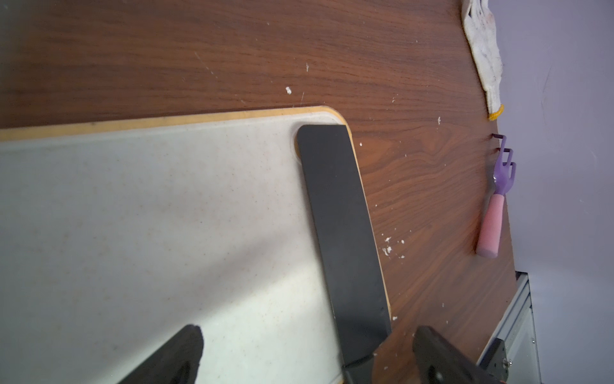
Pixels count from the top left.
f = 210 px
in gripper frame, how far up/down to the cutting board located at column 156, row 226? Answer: Up by 2.8 cm
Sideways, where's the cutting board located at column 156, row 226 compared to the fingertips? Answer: Left by 7.7 cm
